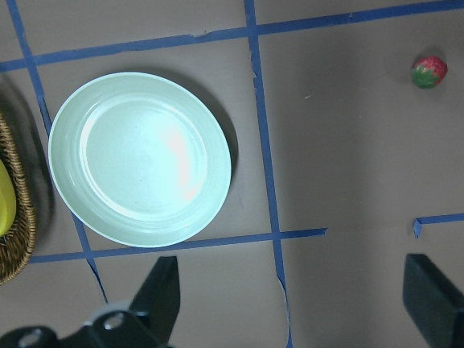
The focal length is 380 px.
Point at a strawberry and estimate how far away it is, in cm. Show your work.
Location: (429, 69)
Edges: (418, 61), (439, 82)
Apparent span = √((439 − 418)² + (82 − 61)²) = 30 px
Real span ≈ 2.9 cm
Depth = focal length × real span ÷ apparent span = 380 × 2.9 ÷ 30 = 36.7 cm
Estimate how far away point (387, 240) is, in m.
0.461
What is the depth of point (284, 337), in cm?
51.4
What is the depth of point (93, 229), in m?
0.431
